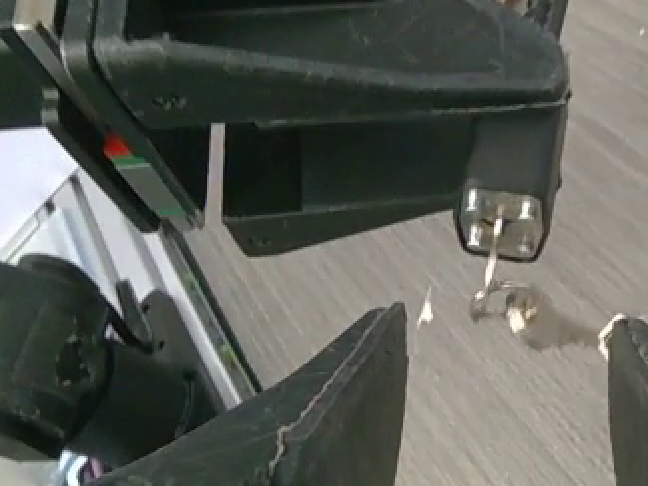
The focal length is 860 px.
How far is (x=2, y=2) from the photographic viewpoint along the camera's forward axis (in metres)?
0.160

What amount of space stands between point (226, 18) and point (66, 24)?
29 mm

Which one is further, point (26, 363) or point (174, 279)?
point (174, 279)

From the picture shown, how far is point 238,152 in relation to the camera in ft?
0.689

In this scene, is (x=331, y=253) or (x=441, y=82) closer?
(x=441, y=82)

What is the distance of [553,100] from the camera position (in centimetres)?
15.7

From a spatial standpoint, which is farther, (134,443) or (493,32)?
(134,443)

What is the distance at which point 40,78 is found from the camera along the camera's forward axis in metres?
0.167

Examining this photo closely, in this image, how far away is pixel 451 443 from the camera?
39.8cm

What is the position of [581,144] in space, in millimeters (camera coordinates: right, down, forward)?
(132, -51, 429)

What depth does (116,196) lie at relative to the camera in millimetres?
194

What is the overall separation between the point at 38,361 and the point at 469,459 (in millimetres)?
203

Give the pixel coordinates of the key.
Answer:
(489,275)

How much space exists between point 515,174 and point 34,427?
0.339 metres

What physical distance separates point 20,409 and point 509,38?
33.3 cm

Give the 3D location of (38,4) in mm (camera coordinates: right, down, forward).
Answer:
(-46, -40, 157)

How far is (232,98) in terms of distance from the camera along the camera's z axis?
0.523 feet

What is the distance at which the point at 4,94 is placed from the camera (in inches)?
7.93
